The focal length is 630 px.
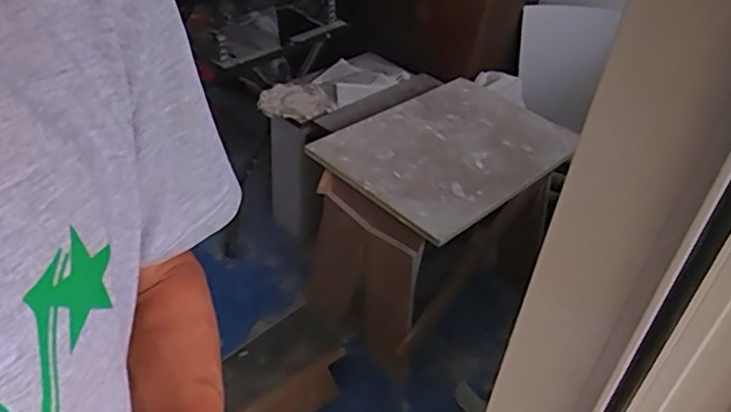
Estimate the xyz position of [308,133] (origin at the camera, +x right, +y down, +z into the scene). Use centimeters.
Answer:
(-16.3, -20.4, 178.7)

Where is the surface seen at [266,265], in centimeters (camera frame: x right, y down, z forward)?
(-28.6, 17.0, 182.1)

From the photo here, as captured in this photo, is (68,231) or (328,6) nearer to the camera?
(68,231)

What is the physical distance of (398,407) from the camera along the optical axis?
159.3 cm

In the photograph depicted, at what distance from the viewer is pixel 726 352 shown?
0.771 ft

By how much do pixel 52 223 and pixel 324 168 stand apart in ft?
4.31

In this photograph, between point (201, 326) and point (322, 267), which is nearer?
point (201, 326)

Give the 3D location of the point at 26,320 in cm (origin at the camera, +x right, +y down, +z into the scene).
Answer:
(-10.8, 3.6, 20.0)

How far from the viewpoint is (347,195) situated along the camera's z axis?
150.0cm

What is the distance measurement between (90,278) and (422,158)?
1.35 metres

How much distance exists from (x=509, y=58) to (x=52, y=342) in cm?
227.1

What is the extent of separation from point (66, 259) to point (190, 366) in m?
0.17

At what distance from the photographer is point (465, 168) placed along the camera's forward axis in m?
1.54

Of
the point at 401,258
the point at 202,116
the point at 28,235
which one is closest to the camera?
the point at 28,235

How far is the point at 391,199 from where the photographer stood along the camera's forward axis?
140.0cm

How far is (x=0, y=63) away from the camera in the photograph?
19.0 cm

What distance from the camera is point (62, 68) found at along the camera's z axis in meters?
0.21

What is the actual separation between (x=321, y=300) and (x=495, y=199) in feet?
2.05

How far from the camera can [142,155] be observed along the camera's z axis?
26.2 centimetres

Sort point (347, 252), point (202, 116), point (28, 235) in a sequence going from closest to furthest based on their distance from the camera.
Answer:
point (28, 235) → point (202, 116) → point (347, 252)

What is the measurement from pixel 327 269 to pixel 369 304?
0.16 meters

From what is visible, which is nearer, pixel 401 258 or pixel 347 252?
pixel 401 258

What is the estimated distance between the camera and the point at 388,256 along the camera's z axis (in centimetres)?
150.7
